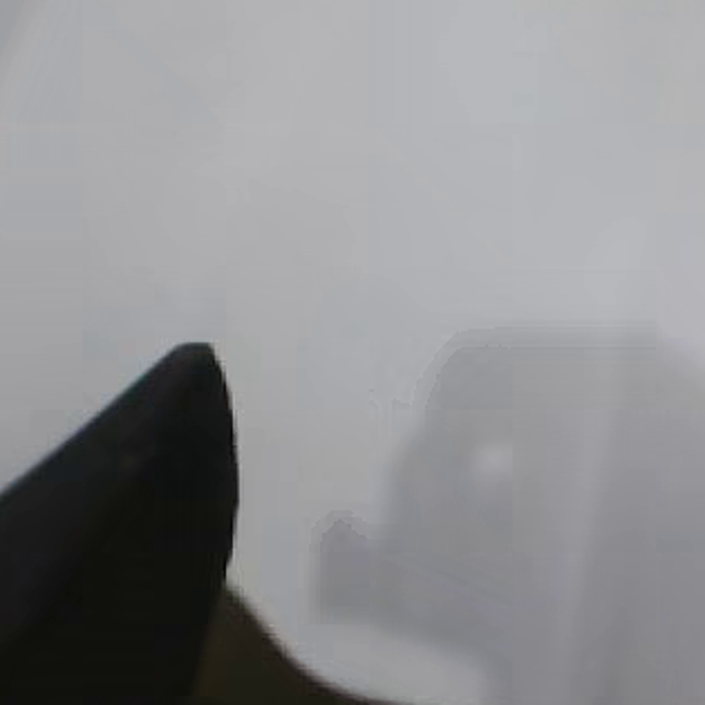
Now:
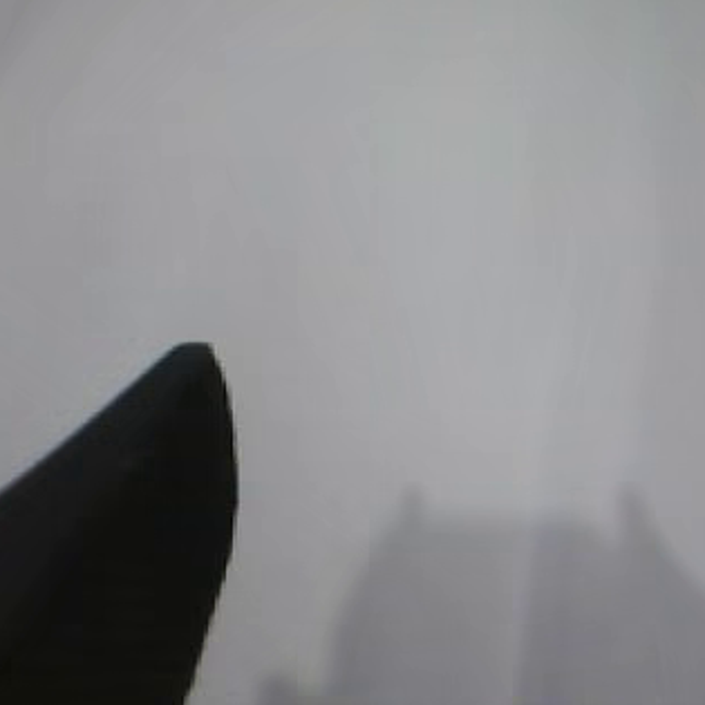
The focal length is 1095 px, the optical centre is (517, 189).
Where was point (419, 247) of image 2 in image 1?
[508, 99]
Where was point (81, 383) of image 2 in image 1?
[159, 211]
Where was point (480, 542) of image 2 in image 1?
[548, 414]
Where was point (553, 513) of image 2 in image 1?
[626, 393]
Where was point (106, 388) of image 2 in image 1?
[183, 218]
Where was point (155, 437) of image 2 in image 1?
on the gripper
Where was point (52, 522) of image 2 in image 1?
on the gripper
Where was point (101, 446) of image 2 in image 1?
on the gripper
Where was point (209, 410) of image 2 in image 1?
on the gripper
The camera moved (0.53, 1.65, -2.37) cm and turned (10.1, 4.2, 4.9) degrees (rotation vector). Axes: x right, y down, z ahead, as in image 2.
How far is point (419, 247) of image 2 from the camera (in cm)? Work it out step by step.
Match in image 1: (508, 99)
Lens distortion: small
Corrected for the turn = (508, 99) rotated by (-10.1, -4.2, -4.9) degrees = (428, 297)
Disparity in y = 297 - 247 = 50 px
Pixels from centre = 297 - 189 = 108 px
Depth = (focal length * move down - pixels from centre * move ahead) / disparity = (1095 * 1.65 - 108 * (-2.37)) / 50 = (1806.75 - (-255.96)) / 50 = 2062.71 / 50 = 41.3 cm
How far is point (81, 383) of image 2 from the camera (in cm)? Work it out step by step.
Match in image 1: (159, 211)
Lens distortion: small
Corrected for the turn = (159, 211) rotated by (-10.1, -4.2, -4.9) degrees = (70, 446)
Disparity in y = 446 - 383 = 63 px
Pixels from centre = 446 - 189 = 257 px
Depth = (focal length * move down - pixels from centre * move ahead) / disparity = (1095 * 1.65 - 257 * (-2.37)) / 63 = (1806.75 - (-609.09)) / 63 = 2415.84 / 63 = 38.3 cm
